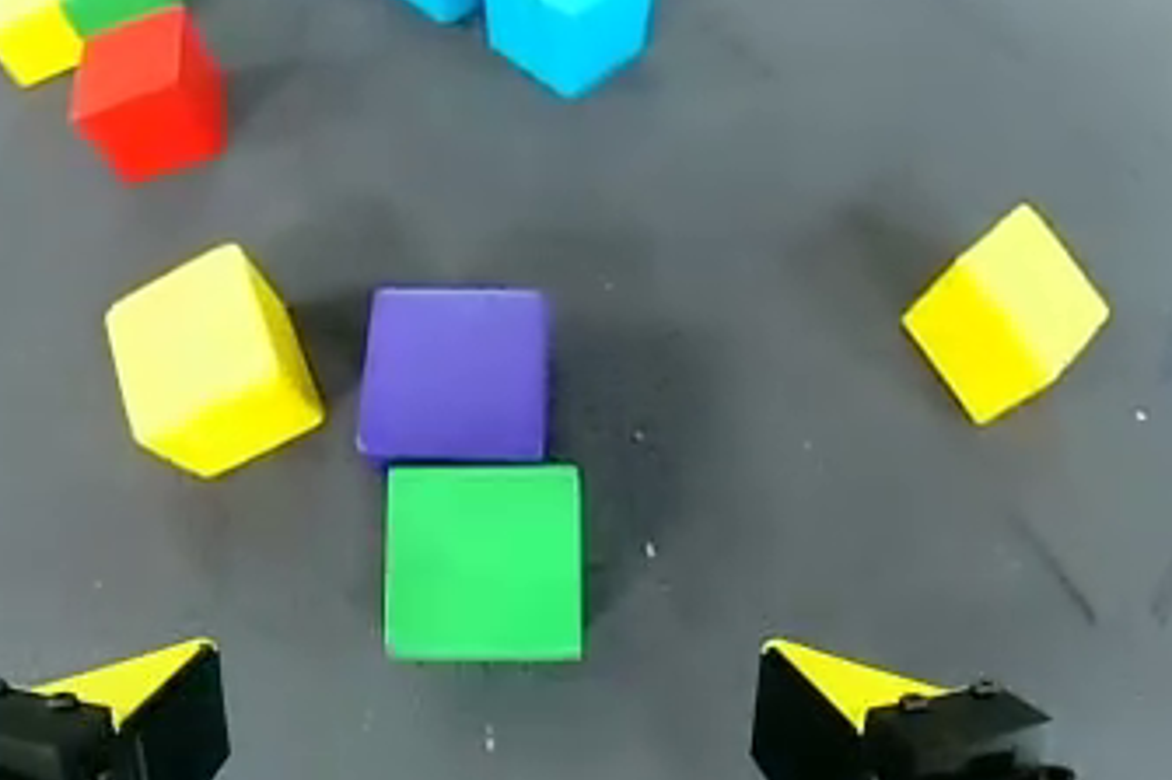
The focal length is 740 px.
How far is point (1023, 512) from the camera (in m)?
0.136
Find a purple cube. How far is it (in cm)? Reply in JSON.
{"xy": [460, 358], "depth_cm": 12.0}
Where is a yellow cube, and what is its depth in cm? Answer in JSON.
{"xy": [218, 386], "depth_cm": 12.0}
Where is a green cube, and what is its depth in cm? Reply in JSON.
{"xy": [481, 540], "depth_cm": 11.0}
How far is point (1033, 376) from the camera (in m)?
0.118
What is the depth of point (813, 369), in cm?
14.9
